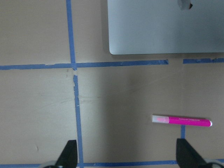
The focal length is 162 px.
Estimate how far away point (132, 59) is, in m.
0.35
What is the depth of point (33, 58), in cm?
35.5
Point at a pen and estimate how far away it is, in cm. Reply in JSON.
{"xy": [181, 121], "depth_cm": 36.3}
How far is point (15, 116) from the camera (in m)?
0.38
